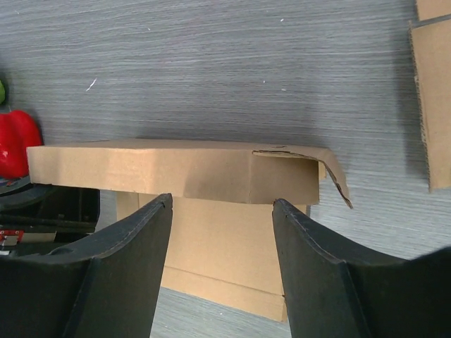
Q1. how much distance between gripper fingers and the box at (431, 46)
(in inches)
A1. 8.2

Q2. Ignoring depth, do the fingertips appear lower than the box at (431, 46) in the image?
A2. yes

